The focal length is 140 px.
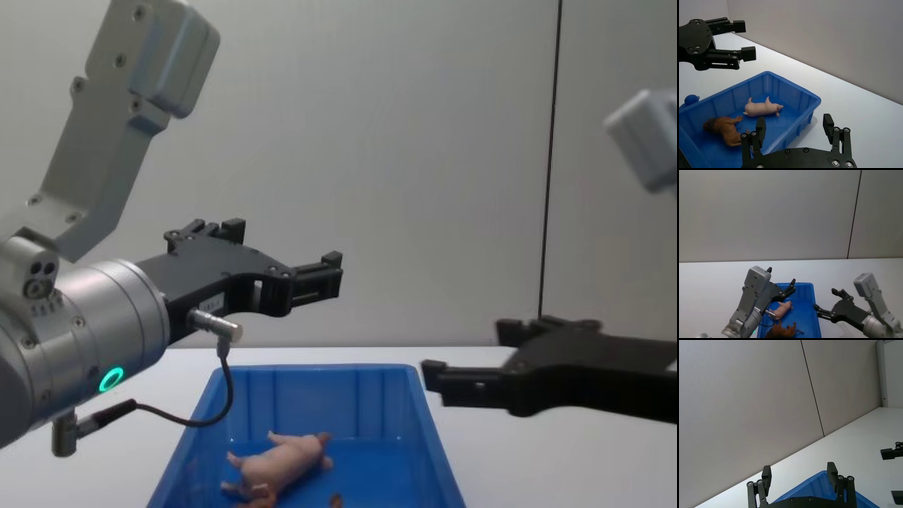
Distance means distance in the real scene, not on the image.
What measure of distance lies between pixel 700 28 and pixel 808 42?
44.6 cm

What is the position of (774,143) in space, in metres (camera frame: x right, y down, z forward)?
(-0.025, 0.093, 0.216)

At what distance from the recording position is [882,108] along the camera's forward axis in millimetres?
420

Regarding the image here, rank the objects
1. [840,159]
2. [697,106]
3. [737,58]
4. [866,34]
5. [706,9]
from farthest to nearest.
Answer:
1. [706,9]
2. [866,34]
3. [697,106]
4. [737,58]
5. [840,159]

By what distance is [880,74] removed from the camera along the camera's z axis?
1.516 feet

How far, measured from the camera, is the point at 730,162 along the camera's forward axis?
0.25 m

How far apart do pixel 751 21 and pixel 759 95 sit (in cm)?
51.0

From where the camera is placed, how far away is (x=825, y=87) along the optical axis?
0.48 metres

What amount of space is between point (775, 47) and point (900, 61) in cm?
51.7

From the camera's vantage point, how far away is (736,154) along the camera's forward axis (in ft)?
0.85

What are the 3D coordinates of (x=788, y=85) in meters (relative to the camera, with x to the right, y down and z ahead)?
(-0.004, 0.003, 0.354)

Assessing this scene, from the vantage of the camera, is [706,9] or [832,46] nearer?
[832,46]

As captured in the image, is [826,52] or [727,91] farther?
[826,52]

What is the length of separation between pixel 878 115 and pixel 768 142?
0.32 m

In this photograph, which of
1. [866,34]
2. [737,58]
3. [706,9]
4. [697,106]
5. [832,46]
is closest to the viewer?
[737,58]

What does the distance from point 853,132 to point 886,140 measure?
7.7 cm

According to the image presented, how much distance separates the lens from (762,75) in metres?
0.38

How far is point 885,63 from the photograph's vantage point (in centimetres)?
44.1

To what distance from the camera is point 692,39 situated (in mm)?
172

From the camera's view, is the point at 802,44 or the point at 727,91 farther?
the point at 802,44

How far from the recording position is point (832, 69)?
22.17 inches

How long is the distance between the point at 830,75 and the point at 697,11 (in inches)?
28.68

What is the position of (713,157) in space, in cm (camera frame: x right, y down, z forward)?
(-14.1, 13.5, 25.1)
